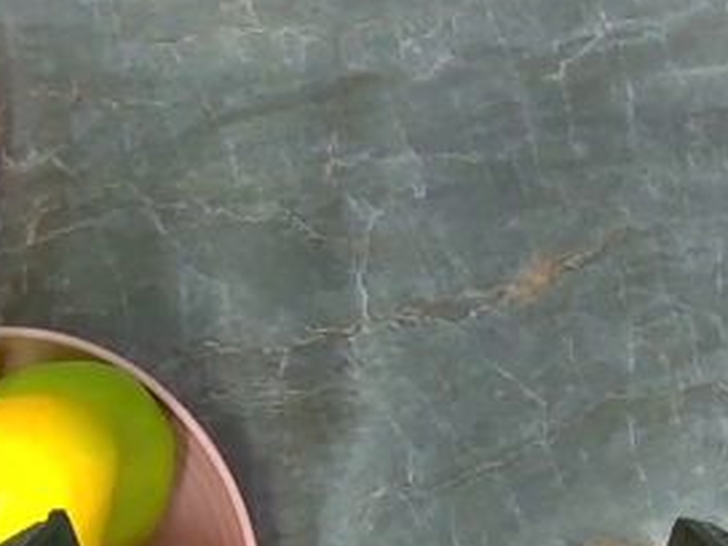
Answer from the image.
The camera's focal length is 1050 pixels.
**Question:** distance camera point [204, 480]
No need to be exact.
**Answer:** It's roughly 37 centimetres from the lens.

**Question:** From the camera, how far is point [445, 525]? No need to be exact.
**Answer:** 37 centimetres.

**Question:** depth of point [413, 306]
No need to be exact.
**Answer:** Looks like 38 centimetres.

**Question:** Tell me how far into the scene point [220, 258] sits, measured from the camera. No need to be exact.
**Answer:** Around 40 centimetres.

